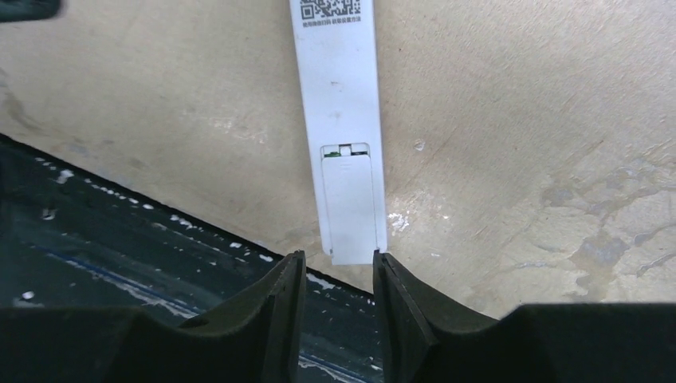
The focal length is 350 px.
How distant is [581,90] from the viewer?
0.547 feet

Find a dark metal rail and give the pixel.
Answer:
[119,231]

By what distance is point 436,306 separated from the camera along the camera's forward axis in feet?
0.277

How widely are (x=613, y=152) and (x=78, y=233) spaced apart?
1.037 ft

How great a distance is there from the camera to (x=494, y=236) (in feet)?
0.651

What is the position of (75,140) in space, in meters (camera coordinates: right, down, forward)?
(-0.159, -0.033, 0.202)

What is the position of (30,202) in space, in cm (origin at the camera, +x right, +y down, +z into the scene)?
(-19.7, 0.4, 21.5)

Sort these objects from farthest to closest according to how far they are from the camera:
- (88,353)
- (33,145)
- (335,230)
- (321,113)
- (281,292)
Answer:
(33,145)
(335,230)
(321,113)
(281,292)
(88,353)

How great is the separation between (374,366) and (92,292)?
198 mm

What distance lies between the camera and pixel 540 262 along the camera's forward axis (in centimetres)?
20.1

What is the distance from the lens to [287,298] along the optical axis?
0.105 meters

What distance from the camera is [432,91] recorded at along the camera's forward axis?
0.173 meters

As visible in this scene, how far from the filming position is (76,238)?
0.728 feet

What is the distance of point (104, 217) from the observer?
0.216 m

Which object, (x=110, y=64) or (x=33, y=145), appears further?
(x=33, y=145)

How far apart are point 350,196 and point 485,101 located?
3.25 inches

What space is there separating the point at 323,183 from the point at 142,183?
0.116m

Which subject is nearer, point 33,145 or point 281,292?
point 281,292
